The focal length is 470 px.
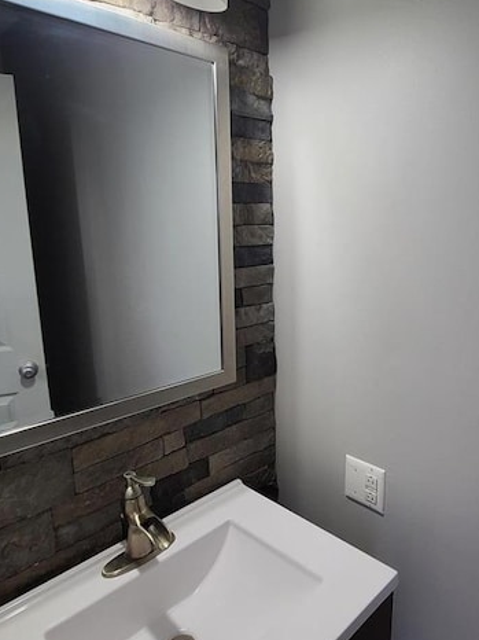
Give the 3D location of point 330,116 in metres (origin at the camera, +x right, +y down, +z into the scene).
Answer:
(0.21, -0.46, 1.04)

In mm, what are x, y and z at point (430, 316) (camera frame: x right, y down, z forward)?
(398, -8, 930)

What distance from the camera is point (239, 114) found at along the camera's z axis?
44.8 inches

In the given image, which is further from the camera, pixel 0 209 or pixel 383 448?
pixel 383 448

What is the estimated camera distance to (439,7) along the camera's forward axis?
81cm

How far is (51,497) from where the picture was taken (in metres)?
0.99

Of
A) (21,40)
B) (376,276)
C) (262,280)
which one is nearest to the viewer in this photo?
(21,40)

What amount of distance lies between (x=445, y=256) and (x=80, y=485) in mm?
861

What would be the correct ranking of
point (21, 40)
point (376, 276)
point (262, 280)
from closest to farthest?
point (21, 40) < point (376, 276) < point (262, 280)

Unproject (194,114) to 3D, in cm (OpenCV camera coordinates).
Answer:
(-9, -47, 109)

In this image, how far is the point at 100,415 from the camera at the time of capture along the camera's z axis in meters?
1.02

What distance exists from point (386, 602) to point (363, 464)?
29cm

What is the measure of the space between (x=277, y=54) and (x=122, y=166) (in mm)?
486

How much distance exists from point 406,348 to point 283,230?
453mm

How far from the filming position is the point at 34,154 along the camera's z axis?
35.5 inches

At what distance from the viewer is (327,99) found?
40.9 inches

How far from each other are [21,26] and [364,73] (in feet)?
2.09

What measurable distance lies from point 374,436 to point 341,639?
0.42 meters

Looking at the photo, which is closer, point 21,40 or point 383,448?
point 21,40

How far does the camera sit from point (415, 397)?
989 millimetres

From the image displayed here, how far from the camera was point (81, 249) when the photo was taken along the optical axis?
99cm

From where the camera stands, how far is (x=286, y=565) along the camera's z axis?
3.31 ft

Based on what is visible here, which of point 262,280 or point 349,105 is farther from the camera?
point 262,280
